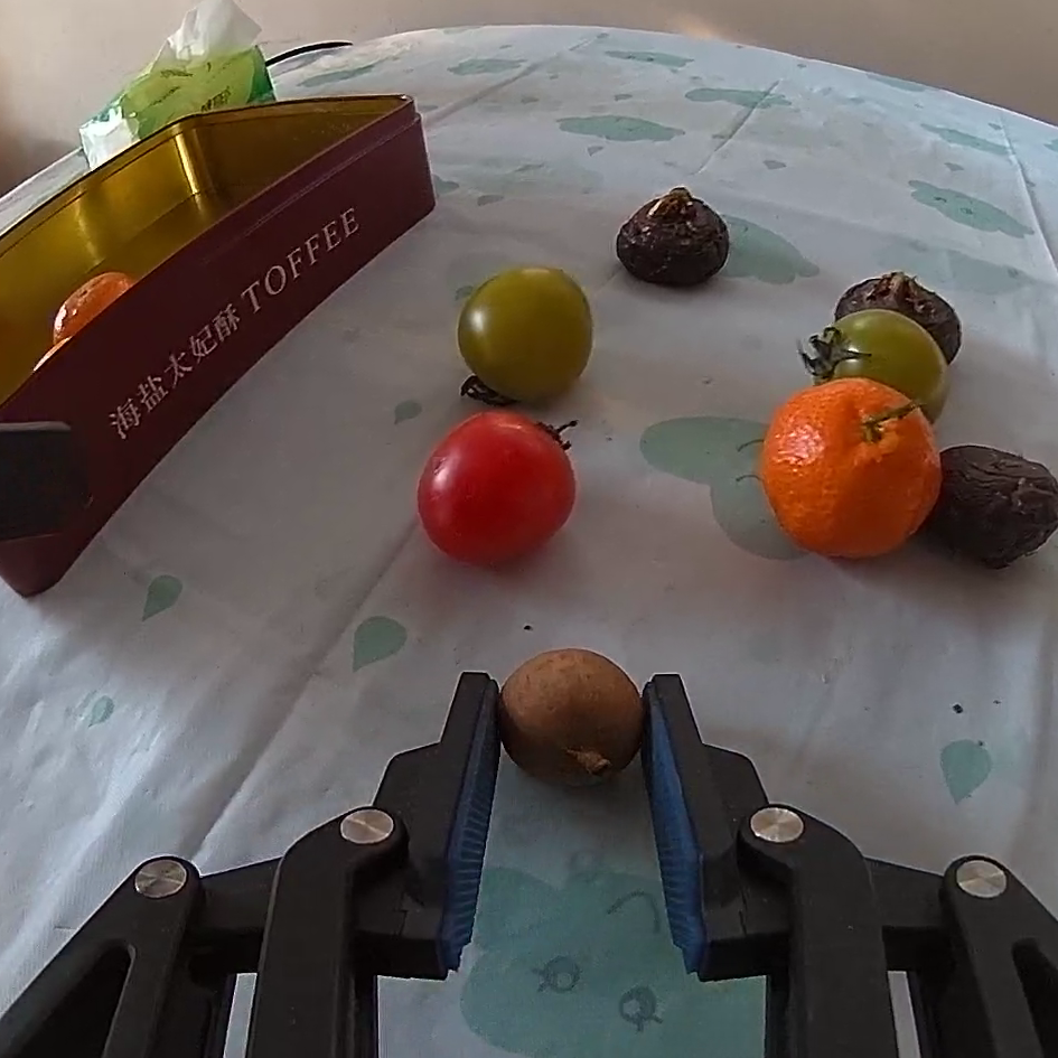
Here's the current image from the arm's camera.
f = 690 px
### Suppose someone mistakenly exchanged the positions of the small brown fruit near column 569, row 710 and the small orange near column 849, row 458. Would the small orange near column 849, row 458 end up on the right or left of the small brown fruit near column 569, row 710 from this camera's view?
left

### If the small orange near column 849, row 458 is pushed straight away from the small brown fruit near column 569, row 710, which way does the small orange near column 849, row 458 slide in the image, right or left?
right

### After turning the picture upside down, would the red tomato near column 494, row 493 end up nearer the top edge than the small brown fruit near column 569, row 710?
no

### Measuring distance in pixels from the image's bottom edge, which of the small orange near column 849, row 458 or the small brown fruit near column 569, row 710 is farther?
the small orange

